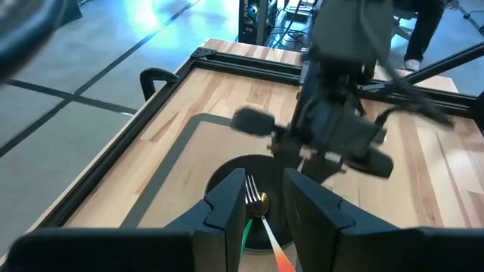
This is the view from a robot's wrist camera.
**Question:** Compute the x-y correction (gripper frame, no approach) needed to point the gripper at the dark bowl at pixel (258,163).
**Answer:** right by 0.5 inches, down by 4.6 inches

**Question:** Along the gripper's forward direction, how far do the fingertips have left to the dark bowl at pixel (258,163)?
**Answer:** ~10.3 inches

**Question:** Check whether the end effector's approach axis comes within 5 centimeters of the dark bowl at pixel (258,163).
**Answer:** no

